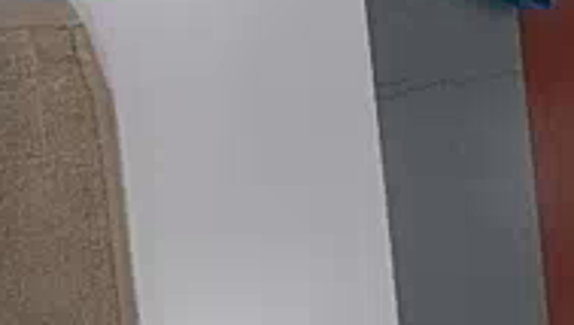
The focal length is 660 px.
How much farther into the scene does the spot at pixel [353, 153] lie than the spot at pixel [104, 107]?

11.2 cm.

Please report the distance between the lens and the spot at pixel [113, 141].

28.8 cm.

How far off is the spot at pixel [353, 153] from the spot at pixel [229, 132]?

8.8 cm.

